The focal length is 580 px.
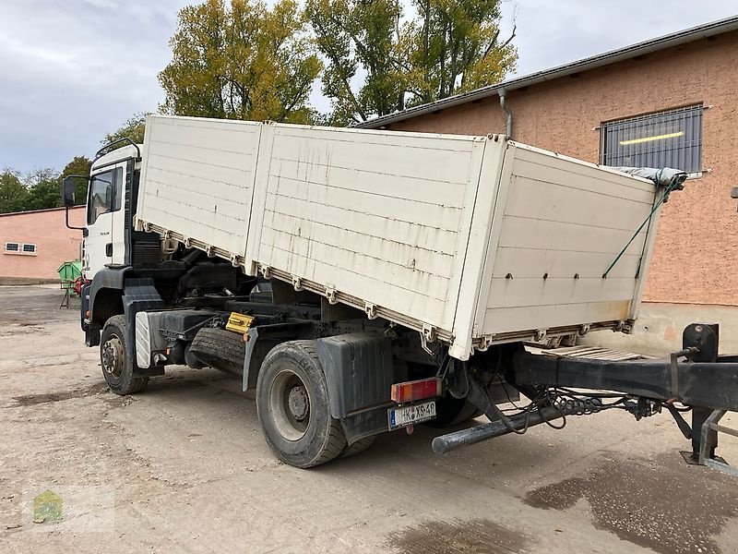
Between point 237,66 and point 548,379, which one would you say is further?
point 237,66

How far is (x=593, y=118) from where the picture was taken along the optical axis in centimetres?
1130

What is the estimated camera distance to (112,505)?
4.16m

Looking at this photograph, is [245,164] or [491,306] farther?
[245,164]

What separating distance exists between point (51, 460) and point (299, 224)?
9.88ft

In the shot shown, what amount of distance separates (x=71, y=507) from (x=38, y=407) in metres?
3.39

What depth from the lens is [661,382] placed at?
3.52 m

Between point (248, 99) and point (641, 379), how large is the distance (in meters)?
25.4

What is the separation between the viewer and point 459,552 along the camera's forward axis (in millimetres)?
3594

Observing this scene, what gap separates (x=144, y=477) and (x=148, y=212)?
10.9 ft

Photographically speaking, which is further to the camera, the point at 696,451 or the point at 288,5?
the point at 288,5

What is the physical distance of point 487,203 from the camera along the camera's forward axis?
140 inches

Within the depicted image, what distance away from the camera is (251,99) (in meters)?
25.4

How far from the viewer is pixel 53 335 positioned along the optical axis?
1384 centimetres

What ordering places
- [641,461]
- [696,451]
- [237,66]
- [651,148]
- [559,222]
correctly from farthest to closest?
[237,66] > [651,148] > [641,461] > [559,222] > [696,451]

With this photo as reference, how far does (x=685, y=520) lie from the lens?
4.11m

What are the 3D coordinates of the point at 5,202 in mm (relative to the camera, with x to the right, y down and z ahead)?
(-38458, -7868, 61344)

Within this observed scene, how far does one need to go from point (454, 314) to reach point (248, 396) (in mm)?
4504

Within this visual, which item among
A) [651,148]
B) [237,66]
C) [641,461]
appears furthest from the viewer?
[237,66]

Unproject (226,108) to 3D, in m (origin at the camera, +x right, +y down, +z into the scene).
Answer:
(-6.46, -7.63, 26.25)

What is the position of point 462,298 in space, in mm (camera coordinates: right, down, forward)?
(600, 139, 3709)

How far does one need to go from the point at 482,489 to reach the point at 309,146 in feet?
10.4

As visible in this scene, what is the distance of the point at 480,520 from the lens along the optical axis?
4.06 m
